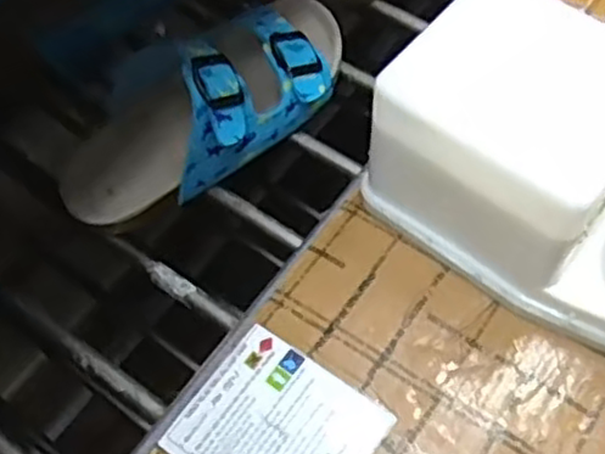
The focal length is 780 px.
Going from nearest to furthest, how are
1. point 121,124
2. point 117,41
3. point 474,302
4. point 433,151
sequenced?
point 433,151
point 474,302
point 121,124
point 117,41

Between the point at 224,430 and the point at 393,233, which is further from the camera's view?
the point at 393,233

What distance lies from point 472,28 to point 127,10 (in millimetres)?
292

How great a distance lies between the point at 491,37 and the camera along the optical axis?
354 mm

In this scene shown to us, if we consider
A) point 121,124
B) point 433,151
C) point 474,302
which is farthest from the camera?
point 121,124

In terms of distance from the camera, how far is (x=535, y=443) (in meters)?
0.36

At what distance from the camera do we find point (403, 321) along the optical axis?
15.44 inches

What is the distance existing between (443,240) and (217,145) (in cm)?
15.0

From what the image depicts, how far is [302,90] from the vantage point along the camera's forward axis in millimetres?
486

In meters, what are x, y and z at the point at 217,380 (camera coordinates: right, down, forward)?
(-0.042, 0.075, 0.384)

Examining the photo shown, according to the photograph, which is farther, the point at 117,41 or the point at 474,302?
the point at 117,41

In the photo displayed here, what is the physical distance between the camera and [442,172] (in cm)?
35.3

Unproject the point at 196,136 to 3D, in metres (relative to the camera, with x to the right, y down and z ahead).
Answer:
(-0.062, -0.053, 0.458)

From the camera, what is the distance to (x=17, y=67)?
58.2 cm

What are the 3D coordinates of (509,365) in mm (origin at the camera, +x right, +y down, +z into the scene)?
(100, 67, 377)

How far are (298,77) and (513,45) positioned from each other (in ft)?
0.55

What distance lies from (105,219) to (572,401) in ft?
0.94

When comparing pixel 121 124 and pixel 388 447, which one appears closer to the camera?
pixel 388 447

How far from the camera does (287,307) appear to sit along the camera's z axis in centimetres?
40.0

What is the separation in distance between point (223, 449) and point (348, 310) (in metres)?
0.09

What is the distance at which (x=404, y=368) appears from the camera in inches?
14.96

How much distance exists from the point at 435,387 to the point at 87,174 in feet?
0.83

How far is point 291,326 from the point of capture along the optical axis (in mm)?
394
